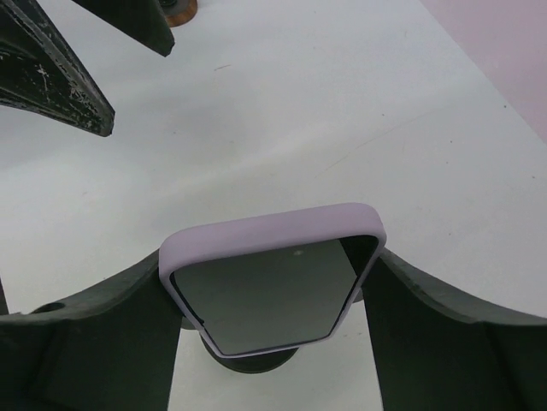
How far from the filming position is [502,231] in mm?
423

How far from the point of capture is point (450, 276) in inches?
15.30

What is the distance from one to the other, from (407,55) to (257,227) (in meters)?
0.54

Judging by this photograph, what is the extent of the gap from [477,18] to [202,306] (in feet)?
2.01

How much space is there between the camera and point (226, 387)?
12.32 inches

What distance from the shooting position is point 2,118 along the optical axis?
390 mm

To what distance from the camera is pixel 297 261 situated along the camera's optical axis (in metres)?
0.11

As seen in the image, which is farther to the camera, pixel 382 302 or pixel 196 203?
pixel 196 203

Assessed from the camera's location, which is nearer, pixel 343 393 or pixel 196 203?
pixel 343 393

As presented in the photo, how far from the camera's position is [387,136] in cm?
45.7

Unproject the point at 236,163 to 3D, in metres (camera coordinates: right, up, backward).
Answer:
(-0.050, 0.055, -0.408)

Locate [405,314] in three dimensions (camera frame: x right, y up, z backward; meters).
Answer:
(0.036, -0.029, -0.092)

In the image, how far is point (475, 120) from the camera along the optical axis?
1.615ft

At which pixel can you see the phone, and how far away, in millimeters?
(273, 274), 110 millimeters

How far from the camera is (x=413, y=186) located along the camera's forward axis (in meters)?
0.43

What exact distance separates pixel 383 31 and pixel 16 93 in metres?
0.55

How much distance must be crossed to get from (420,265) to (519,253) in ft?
0.46

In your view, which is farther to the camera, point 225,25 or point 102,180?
point 225,25
